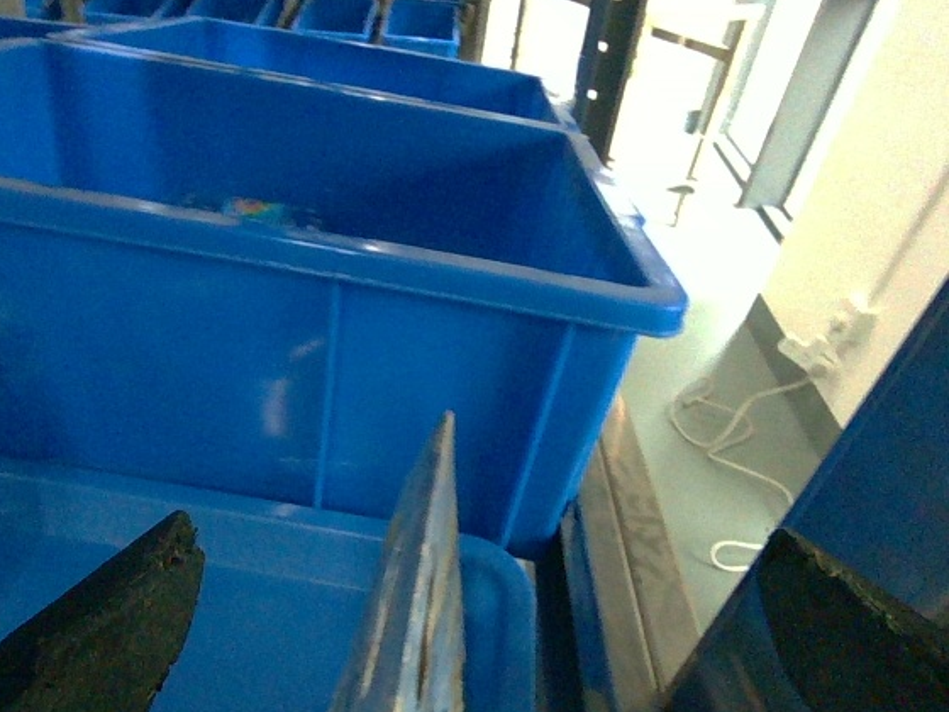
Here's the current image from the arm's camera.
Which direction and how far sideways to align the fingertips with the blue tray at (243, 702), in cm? 8.8 left
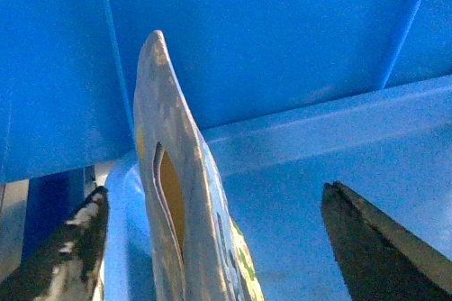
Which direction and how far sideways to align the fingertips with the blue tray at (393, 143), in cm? 14.7 right
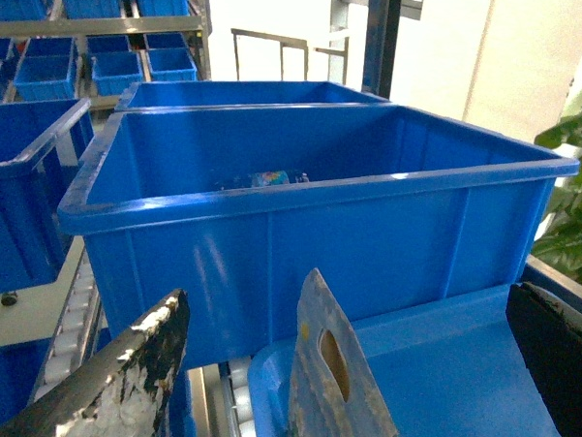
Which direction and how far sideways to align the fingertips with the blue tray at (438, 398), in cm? 9.7 right
